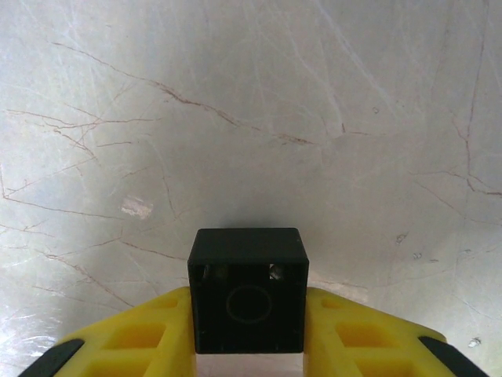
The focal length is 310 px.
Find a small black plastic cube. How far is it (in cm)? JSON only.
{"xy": [248, 274], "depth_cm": 8.3}
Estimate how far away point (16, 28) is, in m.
0.08
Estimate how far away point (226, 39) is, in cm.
8.6
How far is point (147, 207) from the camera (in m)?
0.10
